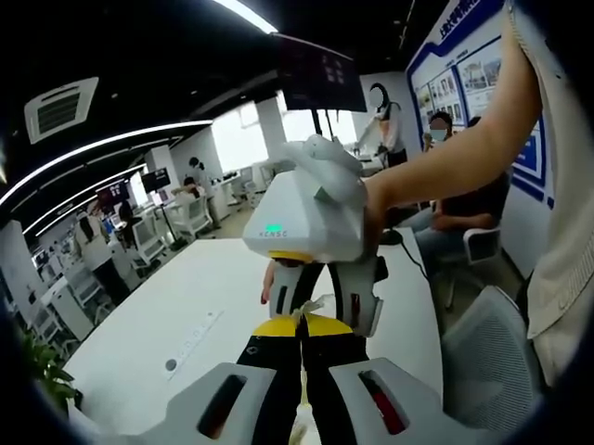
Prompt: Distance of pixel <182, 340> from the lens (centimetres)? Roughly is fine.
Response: 41 centimetres

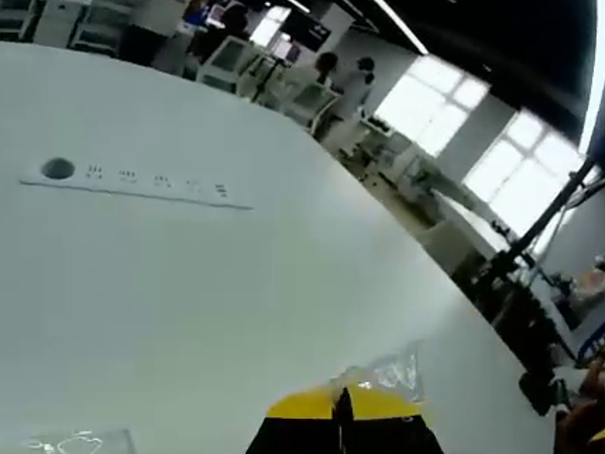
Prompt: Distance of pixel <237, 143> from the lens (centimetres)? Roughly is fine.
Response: 56 centimetres

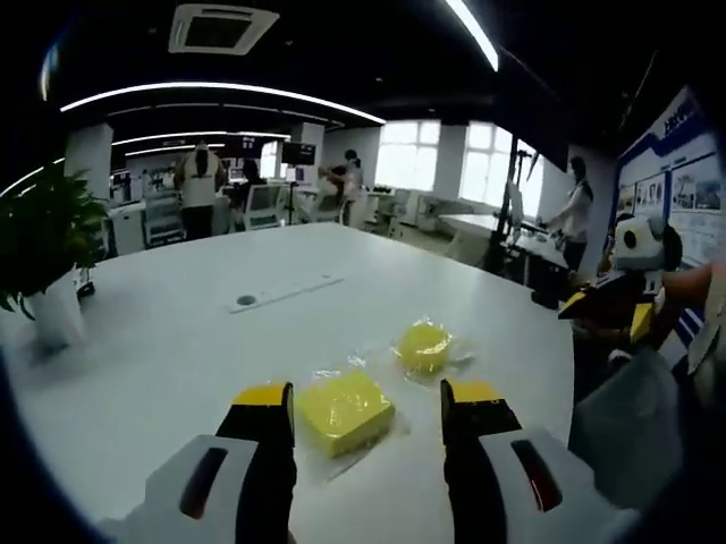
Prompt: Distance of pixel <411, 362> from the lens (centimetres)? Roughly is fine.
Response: 31 centimetres

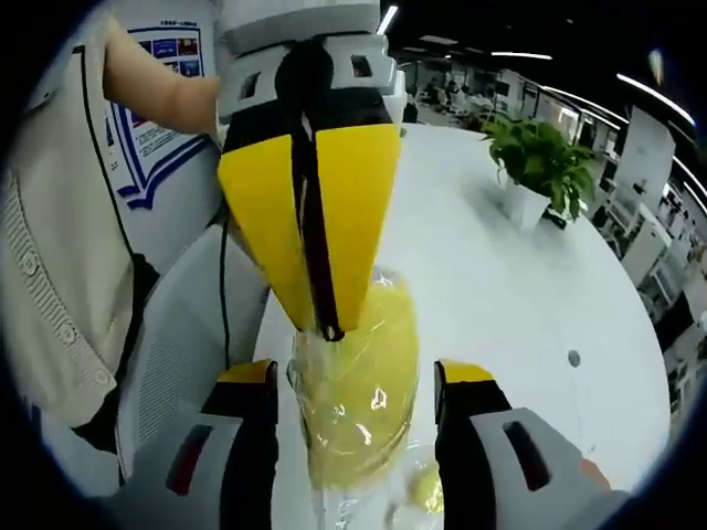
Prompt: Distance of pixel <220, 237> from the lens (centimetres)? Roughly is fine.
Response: 34 centimetres

